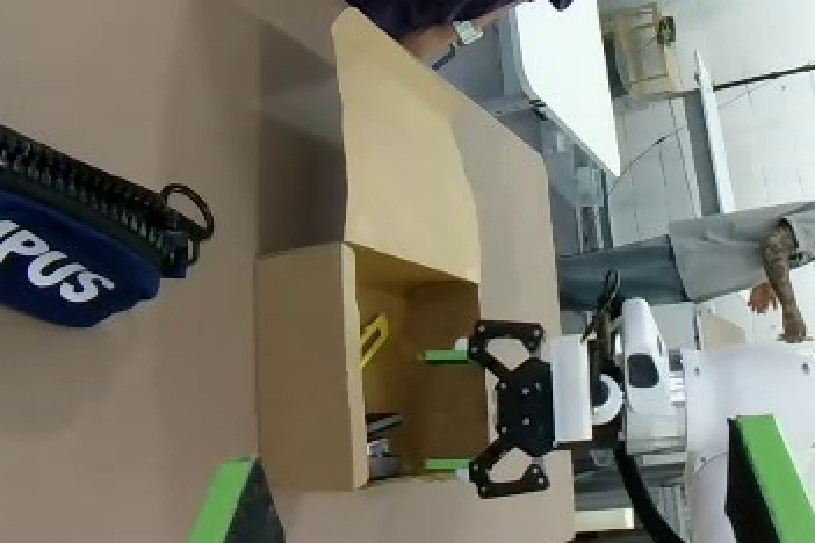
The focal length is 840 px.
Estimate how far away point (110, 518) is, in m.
0.46
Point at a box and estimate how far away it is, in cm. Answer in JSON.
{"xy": [405, 256], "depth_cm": 69.2}
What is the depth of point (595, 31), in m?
1.78
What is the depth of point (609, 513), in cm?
160.8
